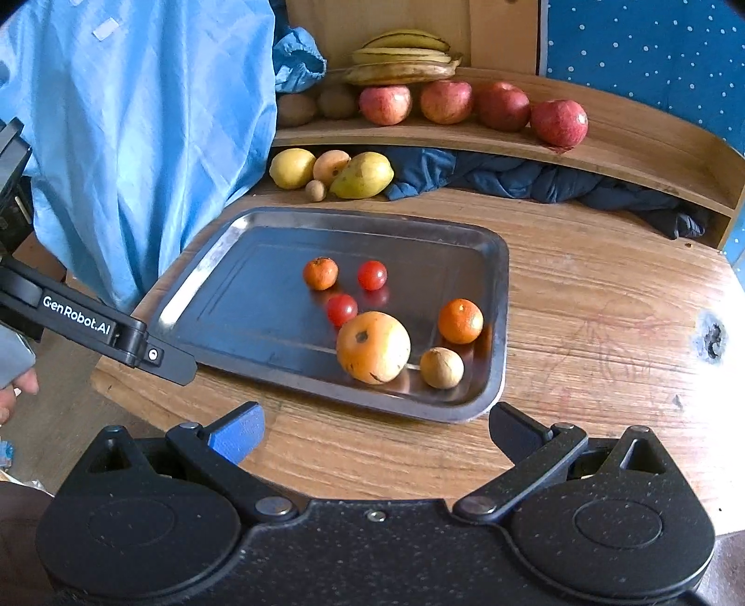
**How distant is the dark cloth @ <536, 180> from the pear @ <363, 175>? A rough figure will do.**
approximately 201 mm

**closer to camera: the curved wooden shelf @ <629, 154> or the brownish small fruit @ <441, 367>?**
the brownish small fruit

**what depth is the pear @ <363, 175> at
A rough figure will do.**
approximately 357 mm

**Report the point-to-point distance between the curved wooden shelf @ <629, 154> and the lemon @ <292, 168>. A rough figure will do.**
approximately 432 mm

**Ignore everything else; how wide is the brownish small fruit @ <441, 367>? A rough figure will do.**
approximately 29 mm

**What's the distance to the dark cloth @ <536, 180> from the camera position? A rough figure will do.**
approximately 353 mm

